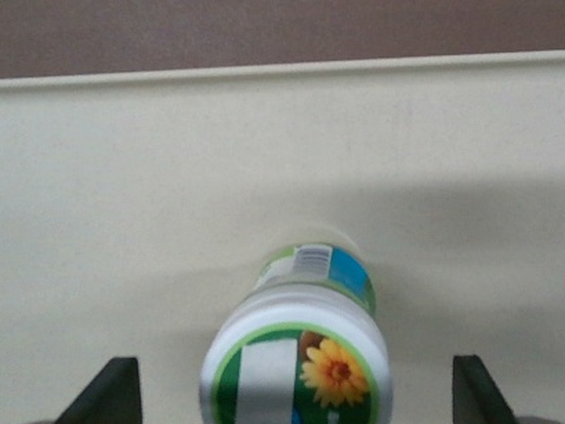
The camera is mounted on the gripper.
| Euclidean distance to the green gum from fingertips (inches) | 0.5 |
